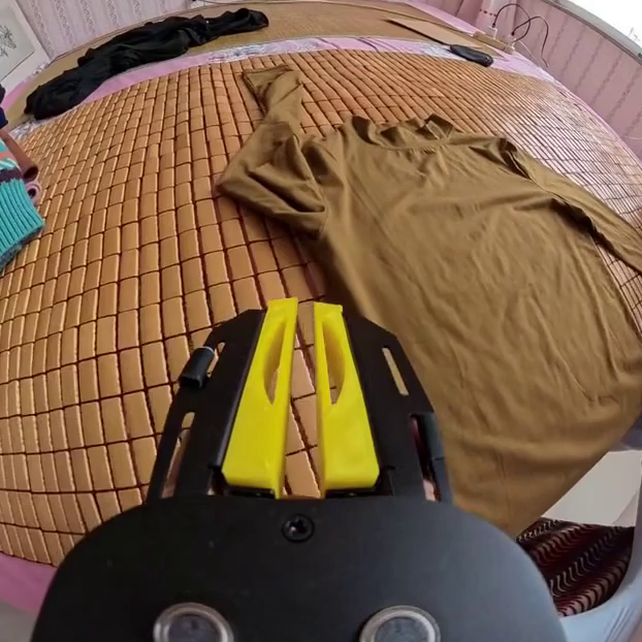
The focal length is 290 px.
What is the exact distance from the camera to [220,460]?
2.51 inches

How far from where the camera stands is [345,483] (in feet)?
0.21

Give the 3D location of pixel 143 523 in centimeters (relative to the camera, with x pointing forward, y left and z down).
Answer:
(4.4, 3.5, 4.2)

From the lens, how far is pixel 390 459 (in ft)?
0.22

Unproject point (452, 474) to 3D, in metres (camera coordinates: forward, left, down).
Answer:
(0.202, -0.105, 0.123)

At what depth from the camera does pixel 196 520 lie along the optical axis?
47 mm

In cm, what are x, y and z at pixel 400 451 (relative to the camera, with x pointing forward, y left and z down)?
(6.8, -2.0, 3.3)

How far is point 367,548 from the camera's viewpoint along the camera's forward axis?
45mm

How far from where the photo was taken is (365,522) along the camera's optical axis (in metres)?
0.05

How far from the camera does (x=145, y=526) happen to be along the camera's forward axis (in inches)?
1.72

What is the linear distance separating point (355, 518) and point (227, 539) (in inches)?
0.99

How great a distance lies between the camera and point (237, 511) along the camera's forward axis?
50 mm

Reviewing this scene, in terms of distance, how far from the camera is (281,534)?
0.05 m
